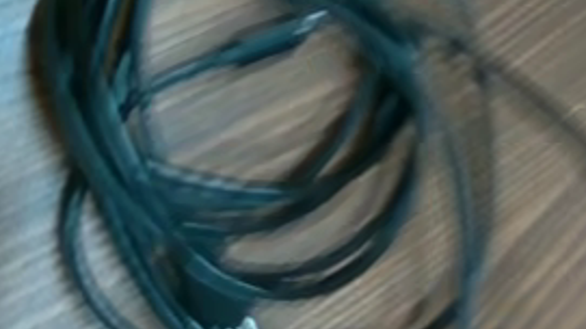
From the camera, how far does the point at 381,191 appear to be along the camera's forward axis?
0.230m

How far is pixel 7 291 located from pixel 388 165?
0.394 ft

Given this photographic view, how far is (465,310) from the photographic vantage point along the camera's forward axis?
0.803 feet

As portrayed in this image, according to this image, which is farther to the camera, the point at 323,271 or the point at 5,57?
the point at 323,271

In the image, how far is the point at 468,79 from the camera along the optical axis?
0.814 ft

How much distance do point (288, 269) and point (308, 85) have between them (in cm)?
5.6

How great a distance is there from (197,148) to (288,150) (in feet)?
0.096

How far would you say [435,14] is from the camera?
9.56 inches

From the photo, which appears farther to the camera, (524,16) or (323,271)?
(524,16)

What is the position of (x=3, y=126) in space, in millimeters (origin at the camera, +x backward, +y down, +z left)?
(-176, -10, 73)

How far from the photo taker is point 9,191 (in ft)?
0.581

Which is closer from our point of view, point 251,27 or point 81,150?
point 81,150

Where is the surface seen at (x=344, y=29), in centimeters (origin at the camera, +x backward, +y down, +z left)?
(-22.4, -4.4, -1.7)

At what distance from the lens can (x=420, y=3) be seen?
0.240 meters

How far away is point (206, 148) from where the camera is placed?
7.95 inches

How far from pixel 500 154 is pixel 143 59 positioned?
13.4 centimetres

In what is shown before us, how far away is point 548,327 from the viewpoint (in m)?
0.263

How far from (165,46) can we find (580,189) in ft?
0.564

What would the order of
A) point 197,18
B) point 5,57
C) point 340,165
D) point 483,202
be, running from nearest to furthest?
point 5,57 → point 197,18 → point 340,165 → point 483,202

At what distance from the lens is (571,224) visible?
10.65 inches

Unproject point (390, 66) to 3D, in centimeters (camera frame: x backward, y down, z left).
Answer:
(-23.2, -3.3, -3.2)

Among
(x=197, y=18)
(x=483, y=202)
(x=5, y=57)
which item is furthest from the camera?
(x=483, y=202)

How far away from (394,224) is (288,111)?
0.052m
